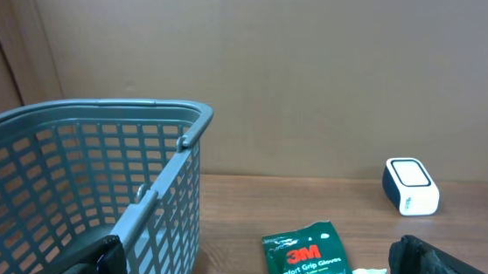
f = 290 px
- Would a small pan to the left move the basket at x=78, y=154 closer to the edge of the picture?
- No
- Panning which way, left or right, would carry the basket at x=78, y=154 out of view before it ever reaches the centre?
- Right
